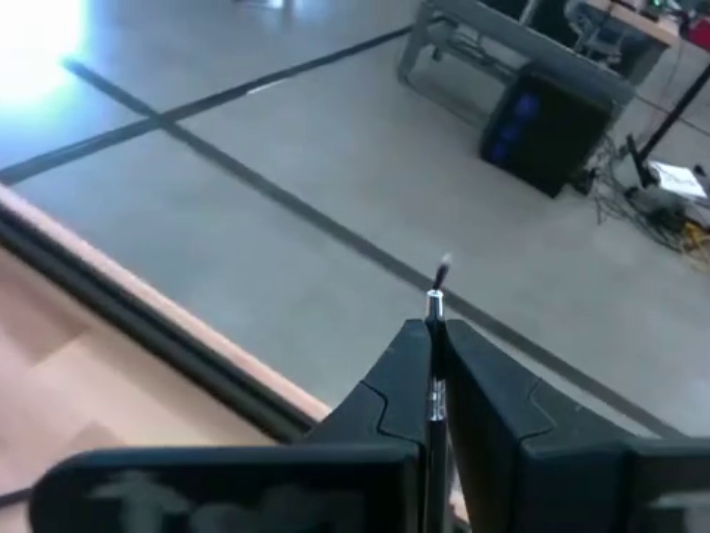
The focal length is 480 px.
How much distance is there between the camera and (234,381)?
0.33 m

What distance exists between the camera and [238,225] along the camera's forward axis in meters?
1.67

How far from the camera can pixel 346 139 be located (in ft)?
7.30

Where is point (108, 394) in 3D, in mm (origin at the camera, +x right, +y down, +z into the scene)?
(-155, 81, 319)

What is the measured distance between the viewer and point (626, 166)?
9.344 feet

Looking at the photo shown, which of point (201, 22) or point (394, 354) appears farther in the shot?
point (201, 22)

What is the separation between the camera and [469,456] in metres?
0.08

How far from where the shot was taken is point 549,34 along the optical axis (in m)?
2.56

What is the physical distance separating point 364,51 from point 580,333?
217.1 centimetres

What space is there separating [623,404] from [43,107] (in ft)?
7.54

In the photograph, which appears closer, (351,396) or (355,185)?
(351,396)

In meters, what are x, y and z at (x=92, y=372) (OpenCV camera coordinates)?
(-0.169, 0.068, 0.327)

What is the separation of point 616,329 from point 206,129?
5.968 feet

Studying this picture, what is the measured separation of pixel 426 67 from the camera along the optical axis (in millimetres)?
2999

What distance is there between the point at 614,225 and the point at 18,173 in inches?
98.71

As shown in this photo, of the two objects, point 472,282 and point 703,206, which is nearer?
point 472,282

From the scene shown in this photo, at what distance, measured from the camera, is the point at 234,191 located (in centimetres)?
177.5

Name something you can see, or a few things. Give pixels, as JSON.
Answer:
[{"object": "thin brush", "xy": [437, 286]}]
